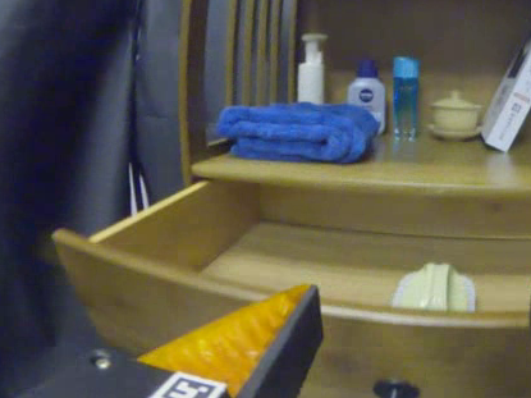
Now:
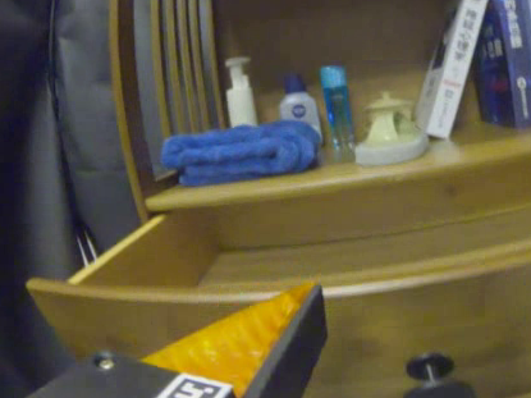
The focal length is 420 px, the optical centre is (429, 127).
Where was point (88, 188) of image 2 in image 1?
[151, 133]
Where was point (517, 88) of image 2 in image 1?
out of view
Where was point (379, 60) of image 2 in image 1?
[456, 57]
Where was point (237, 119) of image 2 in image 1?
[304, 94]
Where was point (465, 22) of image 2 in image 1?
out of view
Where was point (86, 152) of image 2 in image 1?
[152, 101]
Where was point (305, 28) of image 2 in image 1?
[390, 14]
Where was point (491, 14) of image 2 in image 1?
out of view
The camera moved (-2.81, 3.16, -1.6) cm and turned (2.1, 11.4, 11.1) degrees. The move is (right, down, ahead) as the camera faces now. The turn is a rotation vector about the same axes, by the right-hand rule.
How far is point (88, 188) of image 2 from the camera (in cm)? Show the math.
In image 1: (151, 133)
Lens distortion: too large to triangulate
Depth by eye: about 62.0 cm
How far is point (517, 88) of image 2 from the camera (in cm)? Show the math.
In image 1: out of view, so can't triangulate
Depth by eye: about 58.7 cm
